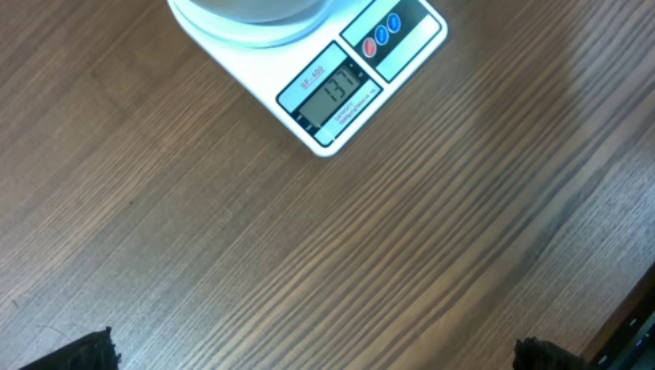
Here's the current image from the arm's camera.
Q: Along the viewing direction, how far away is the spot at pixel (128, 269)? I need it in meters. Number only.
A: 0.33
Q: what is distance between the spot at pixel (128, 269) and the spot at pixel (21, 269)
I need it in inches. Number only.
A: 3
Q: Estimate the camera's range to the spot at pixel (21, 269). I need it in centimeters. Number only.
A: 33
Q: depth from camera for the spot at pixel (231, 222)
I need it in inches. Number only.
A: 13
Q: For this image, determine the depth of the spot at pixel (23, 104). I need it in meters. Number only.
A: 0.35
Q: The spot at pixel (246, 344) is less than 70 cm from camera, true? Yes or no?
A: Yes.
